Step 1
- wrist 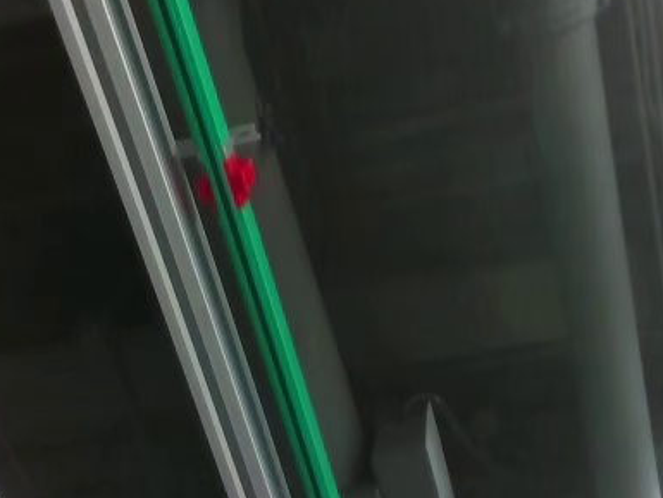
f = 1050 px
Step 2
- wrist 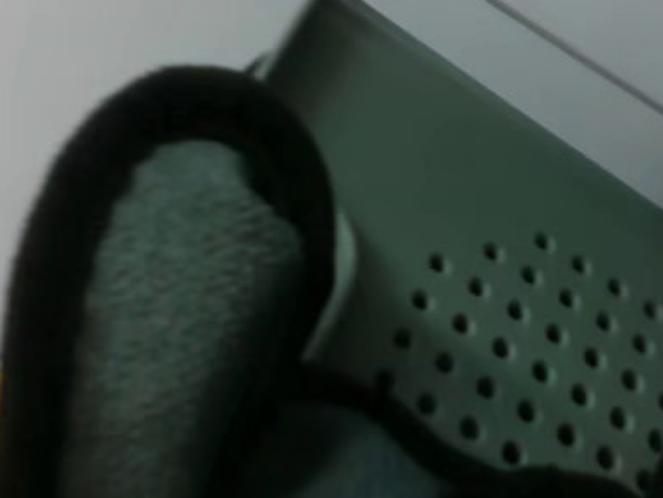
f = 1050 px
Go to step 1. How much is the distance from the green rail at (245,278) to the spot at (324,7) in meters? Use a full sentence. In the real scene, the green rail at (245,278) and the spot at (324,7) are separated by 0.59 m, point to point.
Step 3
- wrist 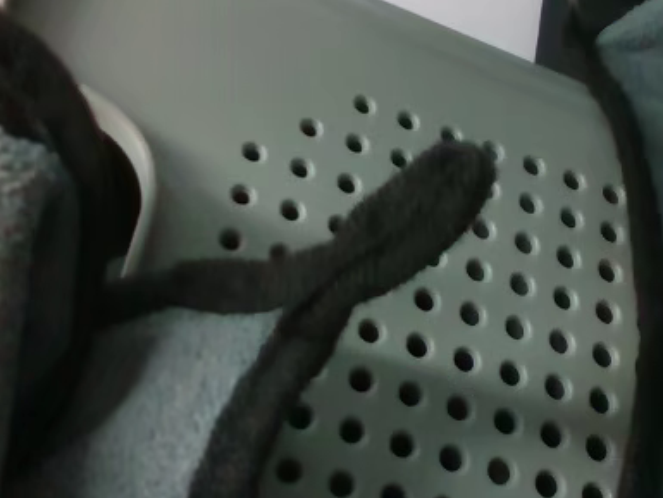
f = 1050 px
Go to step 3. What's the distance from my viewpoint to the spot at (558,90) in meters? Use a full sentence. The spot at (558,90) appears at a camera distance of 0.23 m.
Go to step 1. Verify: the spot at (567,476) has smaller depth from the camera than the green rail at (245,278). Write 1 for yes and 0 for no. 0
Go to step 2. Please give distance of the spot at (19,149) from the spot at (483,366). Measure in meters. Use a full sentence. The distance of the spot at (19,149) from the spot at (483,366) is about 0.27 m.
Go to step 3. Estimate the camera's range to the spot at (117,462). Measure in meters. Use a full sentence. From the lens, the spot at (117,462) is about 0.14 m away.
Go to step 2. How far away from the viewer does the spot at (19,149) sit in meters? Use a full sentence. Relative to the camera, the spot at (19,149) sits at a depth of 0.42 m.
